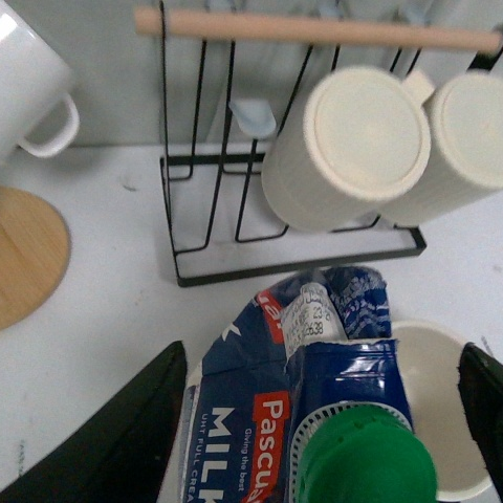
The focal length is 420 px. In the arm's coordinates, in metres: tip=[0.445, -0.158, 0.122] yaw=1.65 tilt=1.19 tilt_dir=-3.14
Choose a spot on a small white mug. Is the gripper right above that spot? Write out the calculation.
Small white mug: pixel (0, 78)
Spot straight below the gripper: (313, 346)
Gap right in the image ≈ -0.137 m
Gap up in the image ≈ 0.143 m
Image right, in the arm's axes = (cos(yaw), sin(yaw)) = (cos(1.65), sin(1.65)) = (-0.079, 0.997)
Image up, in the arm's axes = (-sin(yaw), cos(yaw)) = (-0.997, -0.079)
Move = gap right × image right + gap up × image up = -0.137 × (-0.079, 0.997) + 0.143 × (-0.997, -0.079) = (-0.132, -0.148) m
New position = tip + move = (0.445, -0.158) + (-0.132, -0.148) = (0.313, -0.306) m
Distance to move = √((-0.132)² + (-0.148)²) = 0.198 m
Lined up (within 0.02 m)? 0.198 ≥ 0.02, so no
